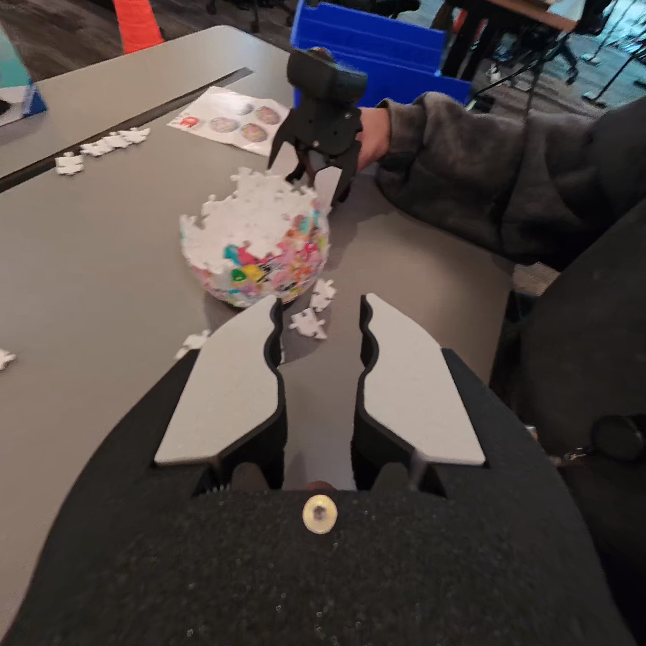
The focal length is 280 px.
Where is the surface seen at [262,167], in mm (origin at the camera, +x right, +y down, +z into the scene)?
(-90, -233, 415)

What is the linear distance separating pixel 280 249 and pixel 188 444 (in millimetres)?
164

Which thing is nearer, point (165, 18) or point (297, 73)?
point (297, 73)

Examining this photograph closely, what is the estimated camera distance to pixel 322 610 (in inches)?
1.57

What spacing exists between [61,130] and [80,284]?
270 mm

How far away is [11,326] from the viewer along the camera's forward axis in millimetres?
253

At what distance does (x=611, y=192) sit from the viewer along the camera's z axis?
0.294 meters

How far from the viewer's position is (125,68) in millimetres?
479

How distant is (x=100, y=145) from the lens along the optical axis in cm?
37.7

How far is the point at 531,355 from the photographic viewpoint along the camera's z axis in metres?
0.285

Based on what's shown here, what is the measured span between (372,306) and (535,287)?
555 mm

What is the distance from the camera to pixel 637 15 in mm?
3435

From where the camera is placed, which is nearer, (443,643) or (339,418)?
(443,643)

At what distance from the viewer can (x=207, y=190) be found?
374 mm

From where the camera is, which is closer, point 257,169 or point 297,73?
point 297,73

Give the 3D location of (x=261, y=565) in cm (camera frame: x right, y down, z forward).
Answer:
(-1.0, 3.7, 4.4)

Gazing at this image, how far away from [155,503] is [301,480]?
0.663 ft

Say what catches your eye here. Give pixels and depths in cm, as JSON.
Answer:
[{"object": "grey table", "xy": [80, 273], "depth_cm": 28.8}, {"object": "grey sleeve", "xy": [478, 171], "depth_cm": 34.9}]
